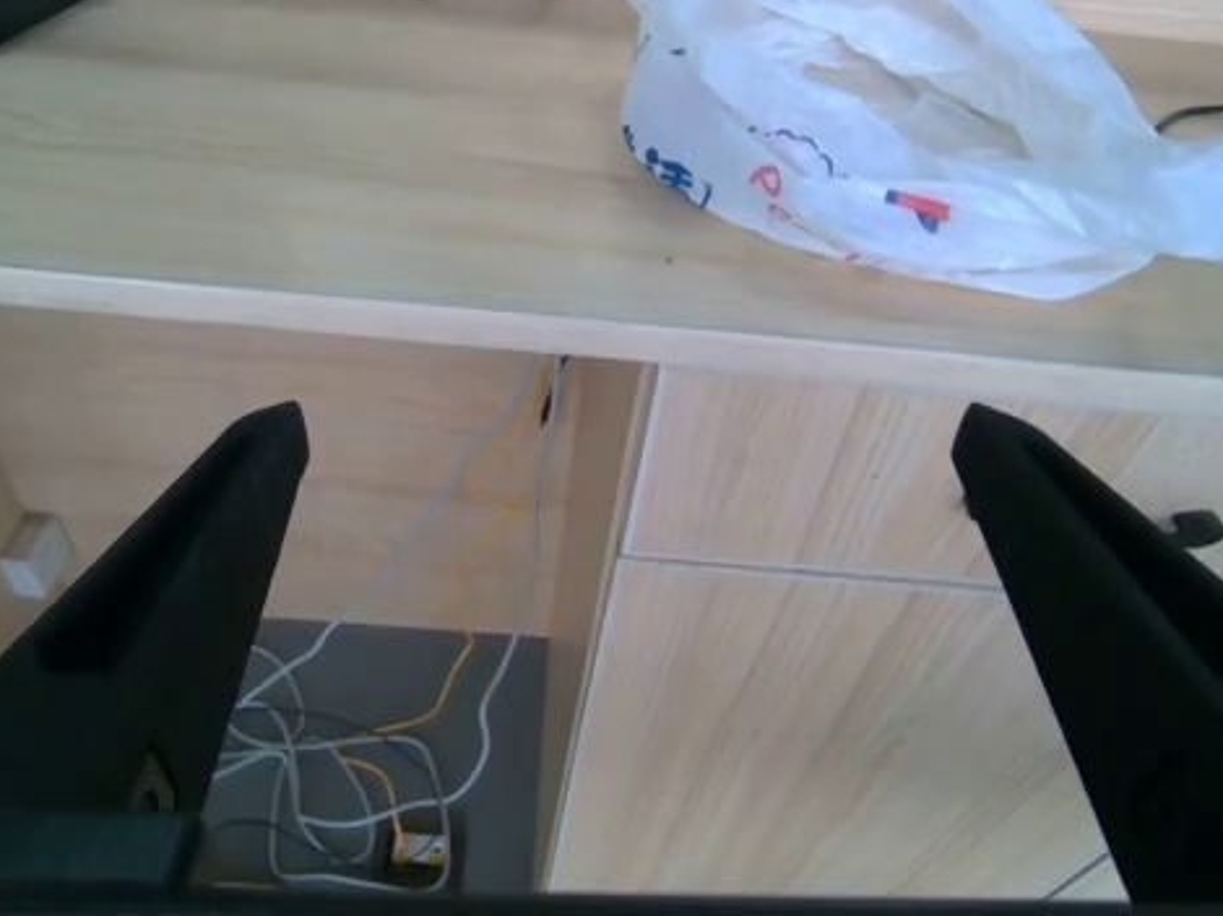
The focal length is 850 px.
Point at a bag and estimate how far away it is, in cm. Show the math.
Location: (953, 157)
Opposite edges: (625, 139), (1169, 139)
Span in pixels = 1169 - 625 = 544 px
Physical span: about 22.6 cm
Distance from the camera = focal length * physical span / span in pixels = 850 * 22.6 / 544 = 35.3 cm
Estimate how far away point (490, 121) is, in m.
0.48
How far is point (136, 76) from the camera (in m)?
0.48
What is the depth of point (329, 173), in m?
0.42
